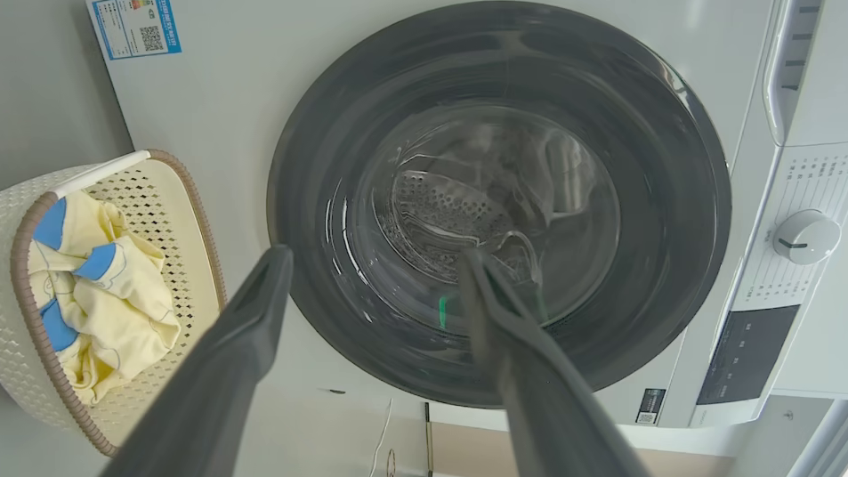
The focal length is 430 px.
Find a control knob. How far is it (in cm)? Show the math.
Position in the image: (804, 236)
Endpoints: (783, 221), (830, 254)
Span in the image = √((830 - 783)² + (254 - 221)²) = 57 px
True span ≈ 5.9 cm
Distance = focal length · true span / span in the image = 430 · 5.9 / 57 = 44.5 cm
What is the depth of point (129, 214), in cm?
54.8
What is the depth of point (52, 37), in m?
0.50
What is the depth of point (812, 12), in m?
0.36
